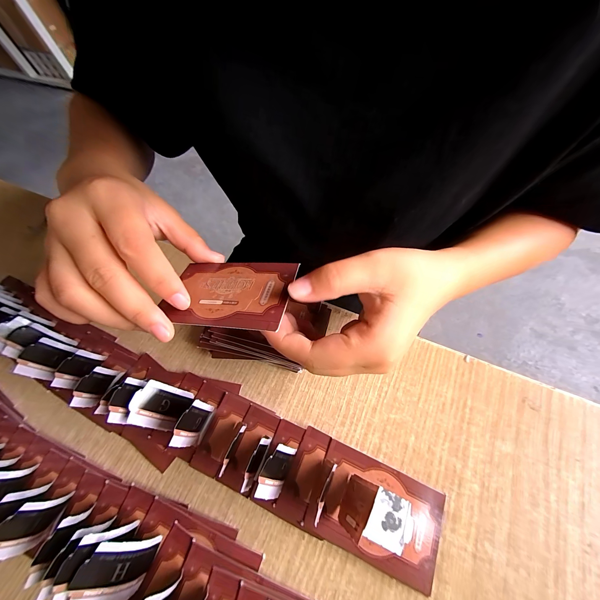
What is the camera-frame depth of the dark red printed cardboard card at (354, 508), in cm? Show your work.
Edge pixels: (316, 483), (438, 546)
Physical size parallel to the image plane ≈ 8.2 cm
Apparent size = √((438 - 316)² + (546 - 483)²) = 137 px
Focal length ≈ 260 px
Distance = focal length · physical size / apparent size = 260 · 8.2 / 137 = 15.6 cm
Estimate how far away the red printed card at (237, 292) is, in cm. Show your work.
Edge pixels: (161, 300), (286, 308)
Physical size parallel to the image plane ≈ 7.7 cm
Apparent size = √((286 - 161)² + (308 - 300)²) = 125 px
Distance = focal length · physical size / apparent size = 260 · 7.7 / 125 = 16.0 cm
